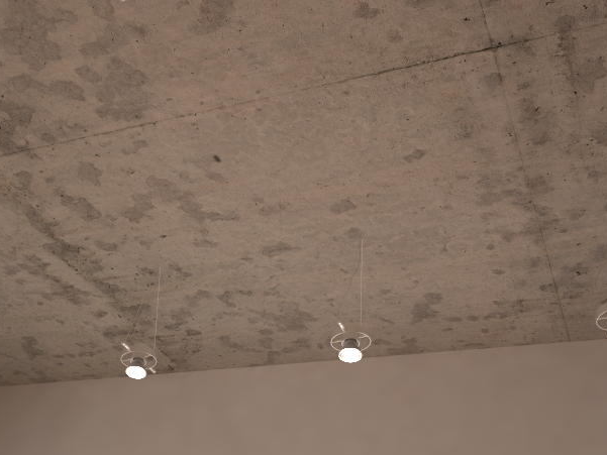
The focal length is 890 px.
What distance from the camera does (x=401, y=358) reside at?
12.5 feet

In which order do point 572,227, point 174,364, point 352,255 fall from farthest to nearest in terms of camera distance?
point 174,364
point 352,255
point 572,227

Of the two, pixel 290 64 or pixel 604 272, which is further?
pixel 604 272

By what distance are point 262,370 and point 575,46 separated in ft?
7.09

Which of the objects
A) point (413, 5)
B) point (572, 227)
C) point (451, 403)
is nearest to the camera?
point (413, 5)

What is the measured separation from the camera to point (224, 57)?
2.54 m

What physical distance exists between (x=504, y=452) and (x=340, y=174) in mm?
1317

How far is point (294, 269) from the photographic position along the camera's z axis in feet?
11.0

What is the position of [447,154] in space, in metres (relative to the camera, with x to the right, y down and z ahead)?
(0.43, -0.21, 2.77)

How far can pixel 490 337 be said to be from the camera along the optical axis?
3.61 m

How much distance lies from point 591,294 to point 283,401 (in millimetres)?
1385

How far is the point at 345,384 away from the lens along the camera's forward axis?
3.83m

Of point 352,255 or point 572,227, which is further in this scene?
point 352,255

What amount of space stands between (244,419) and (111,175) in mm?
1411

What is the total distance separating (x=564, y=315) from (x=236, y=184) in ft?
4.47

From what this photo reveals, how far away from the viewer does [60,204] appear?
3192mm

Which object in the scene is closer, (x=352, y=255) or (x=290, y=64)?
(x=290, y=64)

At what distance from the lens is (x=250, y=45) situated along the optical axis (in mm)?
2503

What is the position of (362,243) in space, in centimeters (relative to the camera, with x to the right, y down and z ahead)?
(20, 6, 315)

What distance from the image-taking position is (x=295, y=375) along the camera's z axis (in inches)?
156

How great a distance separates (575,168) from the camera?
2.76m

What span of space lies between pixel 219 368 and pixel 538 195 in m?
1.84

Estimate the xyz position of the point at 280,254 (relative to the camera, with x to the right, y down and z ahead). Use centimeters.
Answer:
(-9, 10, 330)
